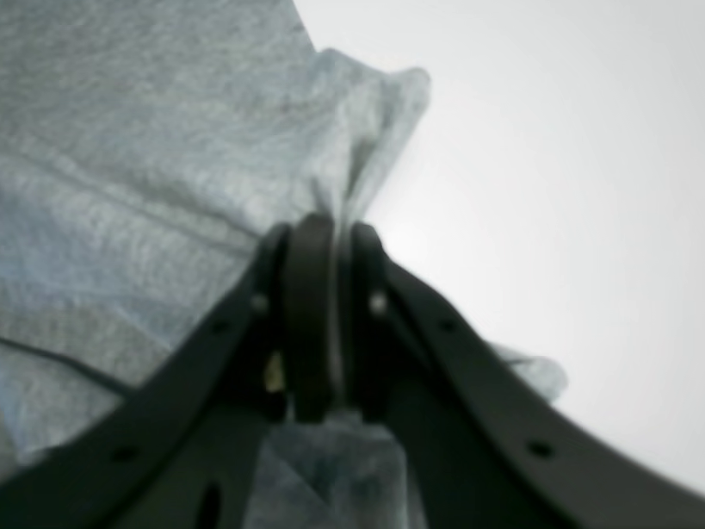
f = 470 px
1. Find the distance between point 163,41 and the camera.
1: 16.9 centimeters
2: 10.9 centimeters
1
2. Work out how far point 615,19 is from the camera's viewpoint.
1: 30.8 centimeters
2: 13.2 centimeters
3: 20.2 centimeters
3
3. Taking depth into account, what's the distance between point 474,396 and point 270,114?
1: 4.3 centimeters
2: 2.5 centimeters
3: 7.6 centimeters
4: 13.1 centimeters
4
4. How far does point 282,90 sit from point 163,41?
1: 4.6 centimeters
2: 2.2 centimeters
1
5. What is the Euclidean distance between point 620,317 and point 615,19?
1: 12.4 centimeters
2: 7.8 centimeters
1
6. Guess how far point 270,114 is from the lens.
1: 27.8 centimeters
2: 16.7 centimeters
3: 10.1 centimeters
2
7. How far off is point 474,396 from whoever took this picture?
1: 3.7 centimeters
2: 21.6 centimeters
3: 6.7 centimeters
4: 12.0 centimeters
3
